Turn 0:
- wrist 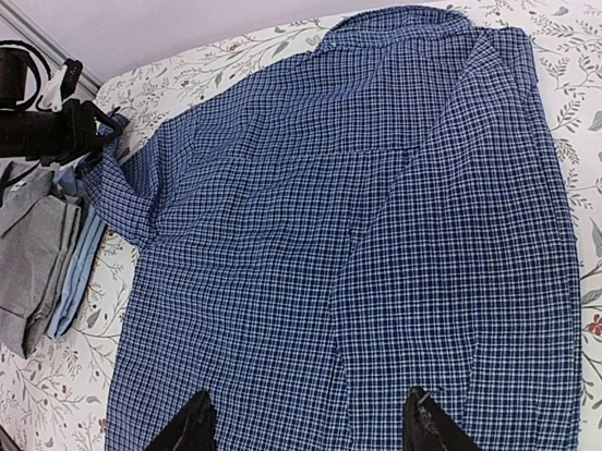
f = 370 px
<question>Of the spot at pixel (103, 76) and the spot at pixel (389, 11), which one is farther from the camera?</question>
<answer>spot at pixel (103, 76)</answer>
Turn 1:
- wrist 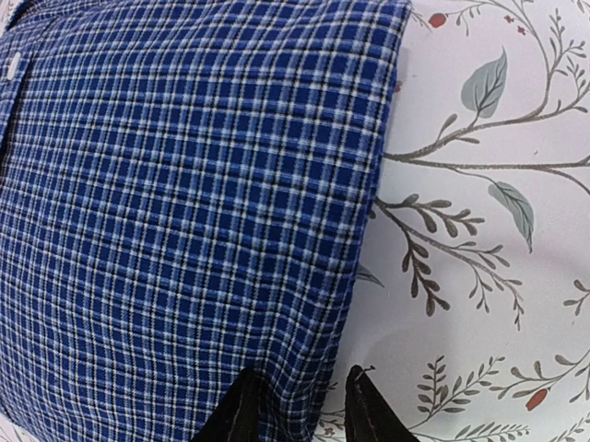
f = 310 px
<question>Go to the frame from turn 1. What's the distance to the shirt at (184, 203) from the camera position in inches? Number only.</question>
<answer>4.0</answer>
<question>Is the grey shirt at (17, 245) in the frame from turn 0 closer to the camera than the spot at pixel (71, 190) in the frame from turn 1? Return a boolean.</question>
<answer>False</answer>
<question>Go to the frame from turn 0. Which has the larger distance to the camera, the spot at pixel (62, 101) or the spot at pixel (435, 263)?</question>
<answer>spot at pixel (62, 101)</answer>
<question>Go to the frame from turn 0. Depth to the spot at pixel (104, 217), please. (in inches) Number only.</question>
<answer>16.4</answer>
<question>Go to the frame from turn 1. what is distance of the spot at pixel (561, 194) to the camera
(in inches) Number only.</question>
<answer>3.4</answer>
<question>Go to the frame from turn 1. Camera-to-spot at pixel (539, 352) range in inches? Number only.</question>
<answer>3.4</answer>
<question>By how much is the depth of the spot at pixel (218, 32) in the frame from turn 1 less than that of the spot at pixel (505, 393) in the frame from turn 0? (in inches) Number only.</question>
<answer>4.4</answer>
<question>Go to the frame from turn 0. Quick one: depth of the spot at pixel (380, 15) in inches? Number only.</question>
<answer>15.4</answer>
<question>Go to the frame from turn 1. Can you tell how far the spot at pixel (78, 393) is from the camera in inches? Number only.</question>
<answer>4.1</answer>
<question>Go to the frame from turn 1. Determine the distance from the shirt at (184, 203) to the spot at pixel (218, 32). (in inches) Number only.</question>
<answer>2.5</answer>
